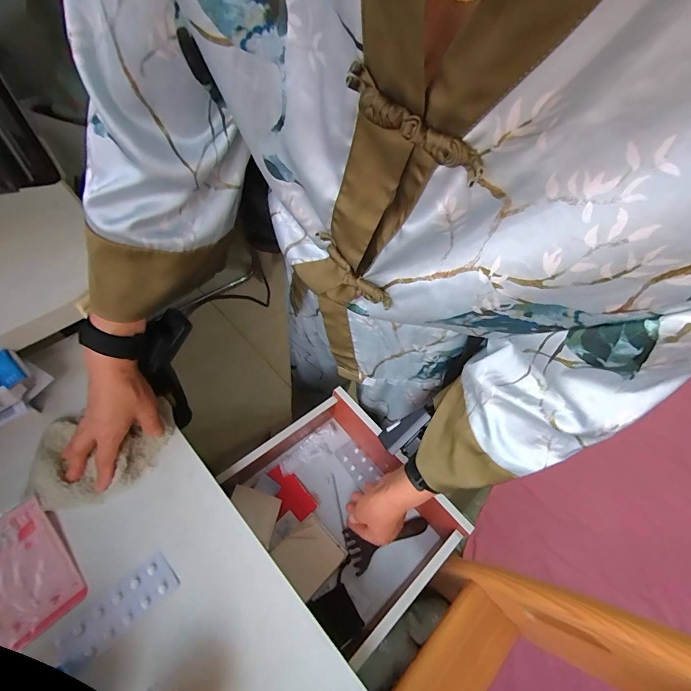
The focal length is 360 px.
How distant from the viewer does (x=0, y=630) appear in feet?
1.15

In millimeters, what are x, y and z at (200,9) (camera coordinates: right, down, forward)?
(-77, -178, 190)

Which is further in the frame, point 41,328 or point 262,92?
point 41,328

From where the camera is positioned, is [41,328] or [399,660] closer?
[41,328]

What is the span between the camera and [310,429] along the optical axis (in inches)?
23.10

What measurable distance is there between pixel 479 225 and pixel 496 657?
494 mm

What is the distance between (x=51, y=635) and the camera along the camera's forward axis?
1.161ft

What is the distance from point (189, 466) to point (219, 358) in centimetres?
90.8

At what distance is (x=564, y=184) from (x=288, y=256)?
0.23m

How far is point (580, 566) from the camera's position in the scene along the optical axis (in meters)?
0.69

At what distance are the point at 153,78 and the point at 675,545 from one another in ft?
3.72

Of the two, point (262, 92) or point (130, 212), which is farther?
point (130, 212)

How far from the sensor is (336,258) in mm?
290

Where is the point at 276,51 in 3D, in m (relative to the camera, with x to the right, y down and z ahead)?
(-0.040, -0.170, 0.208)

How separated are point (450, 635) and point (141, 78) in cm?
61.4

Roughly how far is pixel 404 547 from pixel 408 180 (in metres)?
0.50

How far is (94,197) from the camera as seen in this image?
290 mm

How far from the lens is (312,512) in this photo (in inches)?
20.92

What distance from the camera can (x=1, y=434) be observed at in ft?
1.45

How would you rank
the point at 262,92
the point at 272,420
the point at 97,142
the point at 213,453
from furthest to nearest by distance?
the point at 272,420, the point at 213,453, the point at 97,142, the point at 262,92

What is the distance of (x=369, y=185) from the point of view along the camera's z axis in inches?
9.05

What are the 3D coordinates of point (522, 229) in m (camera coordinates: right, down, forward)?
(0.097, -0.063, 0.198)

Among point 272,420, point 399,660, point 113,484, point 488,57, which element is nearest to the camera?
point 488,57
